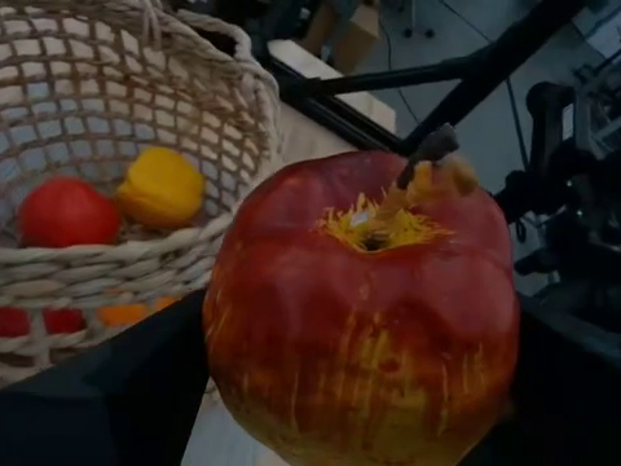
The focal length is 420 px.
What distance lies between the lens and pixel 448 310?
0.078 meters

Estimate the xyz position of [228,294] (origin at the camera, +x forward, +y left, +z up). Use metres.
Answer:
(0.087, 0.017, -0.013)

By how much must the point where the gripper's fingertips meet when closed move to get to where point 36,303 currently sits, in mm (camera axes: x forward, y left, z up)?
(85, 139, -12)

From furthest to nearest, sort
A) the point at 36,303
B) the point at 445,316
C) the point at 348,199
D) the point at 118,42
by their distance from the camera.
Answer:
the point at 118,42 > the point at 36,303 > the point at 348,199 > the point at 445,316

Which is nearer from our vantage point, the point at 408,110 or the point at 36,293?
the point at 36,293

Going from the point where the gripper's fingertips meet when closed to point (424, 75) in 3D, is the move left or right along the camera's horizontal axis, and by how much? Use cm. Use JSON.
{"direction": "right", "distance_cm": 15.5}

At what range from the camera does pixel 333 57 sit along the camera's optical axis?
2330 millimetres

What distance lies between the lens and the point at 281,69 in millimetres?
680

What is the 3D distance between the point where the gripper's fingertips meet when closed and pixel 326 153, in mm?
597

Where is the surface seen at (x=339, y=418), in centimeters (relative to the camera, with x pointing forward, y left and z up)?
(8.1, -0.6, -3.6)

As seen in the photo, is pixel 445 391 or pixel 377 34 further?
pixel 377 34

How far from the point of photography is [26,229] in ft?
1.178

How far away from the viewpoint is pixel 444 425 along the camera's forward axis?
0.080 metres

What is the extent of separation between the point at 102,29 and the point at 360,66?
234.4cm

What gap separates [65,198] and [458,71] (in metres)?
0.525

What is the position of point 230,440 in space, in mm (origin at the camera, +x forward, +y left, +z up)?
(396, 76, -198)

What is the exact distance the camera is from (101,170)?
1.482 feet

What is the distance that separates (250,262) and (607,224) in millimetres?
742

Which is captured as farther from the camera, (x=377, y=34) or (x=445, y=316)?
(x=377, y=34)

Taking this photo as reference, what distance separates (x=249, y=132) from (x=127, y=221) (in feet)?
0.516

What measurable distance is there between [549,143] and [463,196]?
0.883m

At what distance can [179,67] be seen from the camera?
0.382 m

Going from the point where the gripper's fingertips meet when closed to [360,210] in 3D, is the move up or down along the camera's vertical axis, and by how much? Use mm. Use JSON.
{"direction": "up", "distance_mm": 25}

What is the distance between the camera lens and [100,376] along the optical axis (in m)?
0.061

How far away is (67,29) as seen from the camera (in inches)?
13.92

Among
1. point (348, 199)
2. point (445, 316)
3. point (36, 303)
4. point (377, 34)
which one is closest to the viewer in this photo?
point (445, 316)

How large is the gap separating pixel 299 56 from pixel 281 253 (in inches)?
28.91
